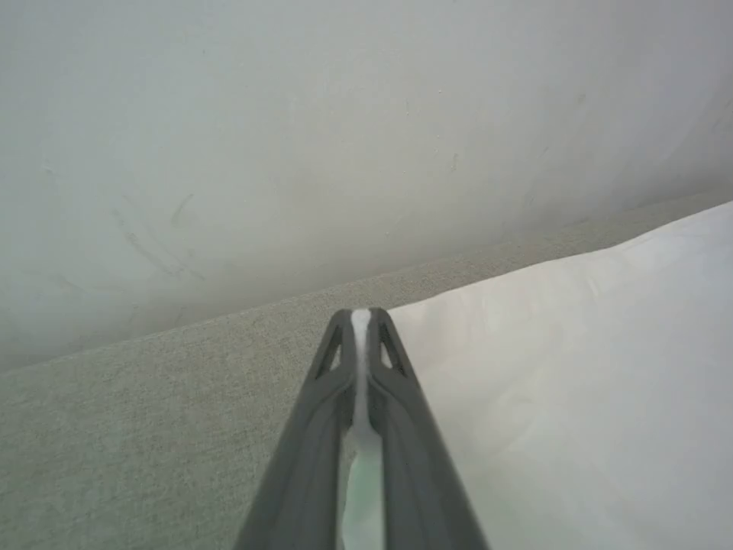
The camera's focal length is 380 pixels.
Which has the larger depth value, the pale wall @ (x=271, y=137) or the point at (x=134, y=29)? The pale wall @ (x=271, y=137) is the more distant one.
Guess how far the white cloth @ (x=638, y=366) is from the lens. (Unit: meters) 0.190 m or so.
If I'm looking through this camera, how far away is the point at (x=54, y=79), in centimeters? 19.3 cm.
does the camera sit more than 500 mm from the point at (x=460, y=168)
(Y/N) N
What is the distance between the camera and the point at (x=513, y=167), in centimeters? It's 34.6 cm away.
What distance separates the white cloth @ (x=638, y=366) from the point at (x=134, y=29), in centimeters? I get 31.5 cm.
